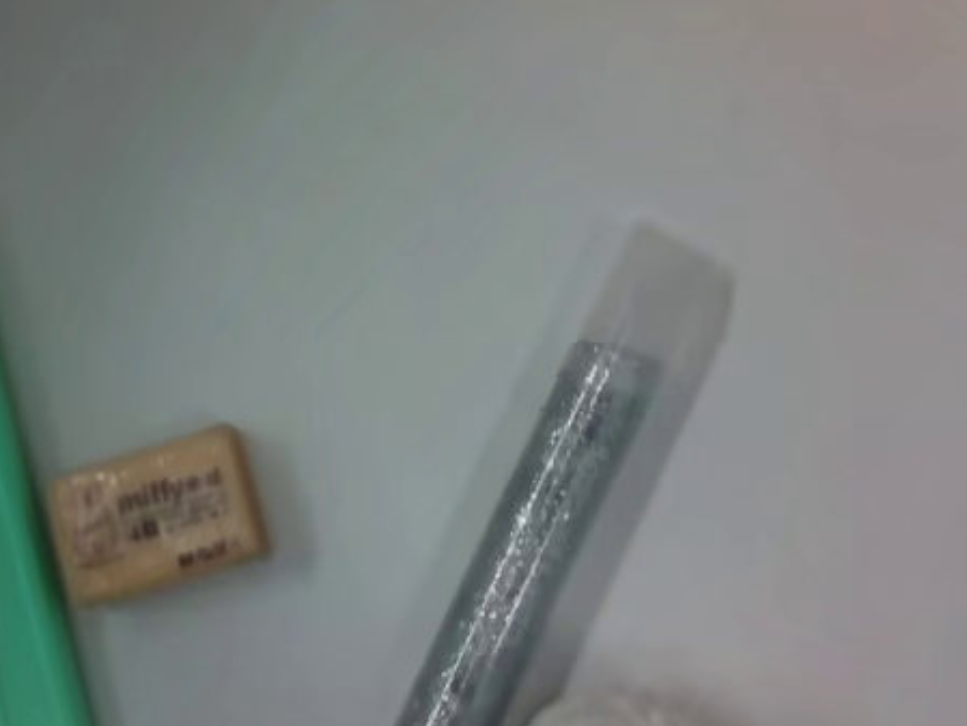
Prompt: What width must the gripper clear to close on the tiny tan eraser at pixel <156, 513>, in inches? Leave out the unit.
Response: 0.9

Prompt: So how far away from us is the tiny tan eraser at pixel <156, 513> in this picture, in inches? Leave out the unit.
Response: 8.1

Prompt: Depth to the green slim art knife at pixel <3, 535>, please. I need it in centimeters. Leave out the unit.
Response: 21.2

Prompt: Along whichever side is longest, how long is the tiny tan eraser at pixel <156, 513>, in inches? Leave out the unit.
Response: 1.3

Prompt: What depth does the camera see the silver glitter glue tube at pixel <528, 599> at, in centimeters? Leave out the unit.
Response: 20.6

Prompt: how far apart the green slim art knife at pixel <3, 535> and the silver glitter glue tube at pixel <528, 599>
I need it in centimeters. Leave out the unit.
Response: 8.5

